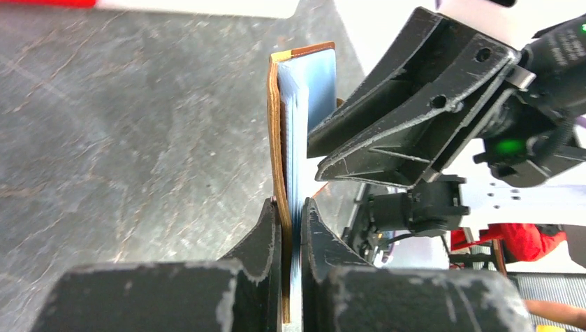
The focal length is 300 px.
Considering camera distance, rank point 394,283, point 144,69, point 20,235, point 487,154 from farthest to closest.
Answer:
point 487,154
point 144,69
point 20,235
point 394,283

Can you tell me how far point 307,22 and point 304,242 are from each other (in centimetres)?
46.0

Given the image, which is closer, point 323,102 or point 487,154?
point 323,102

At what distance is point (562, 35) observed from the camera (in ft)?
0.65

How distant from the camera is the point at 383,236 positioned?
0.53m

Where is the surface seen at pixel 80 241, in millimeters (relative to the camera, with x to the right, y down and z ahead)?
(-129, 46, 183)

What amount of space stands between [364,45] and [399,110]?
0.54 metres

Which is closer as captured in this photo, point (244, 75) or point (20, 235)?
point (20, 235)

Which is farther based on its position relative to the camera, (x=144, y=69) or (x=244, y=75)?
(x=244, y=75)

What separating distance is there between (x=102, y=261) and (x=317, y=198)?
0.865 ft

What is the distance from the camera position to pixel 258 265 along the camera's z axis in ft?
0.24

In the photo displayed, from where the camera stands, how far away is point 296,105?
0.361 feet

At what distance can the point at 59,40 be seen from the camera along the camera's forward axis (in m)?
0.19

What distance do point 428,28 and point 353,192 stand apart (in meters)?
0.34

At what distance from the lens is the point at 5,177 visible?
161mm

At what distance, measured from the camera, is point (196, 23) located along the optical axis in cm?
28.8

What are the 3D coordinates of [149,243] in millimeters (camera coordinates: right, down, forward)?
(-103, 55, 215)

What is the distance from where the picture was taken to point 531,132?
0.25 metres

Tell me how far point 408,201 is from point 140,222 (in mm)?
387

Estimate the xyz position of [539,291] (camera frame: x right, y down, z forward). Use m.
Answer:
(2.814, 1.435, 3.372)

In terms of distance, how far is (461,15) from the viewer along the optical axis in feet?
0.62

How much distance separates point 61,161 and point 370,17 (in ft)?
2.00

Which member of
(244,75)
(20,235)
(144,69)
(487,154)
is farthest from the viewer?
(244,75)
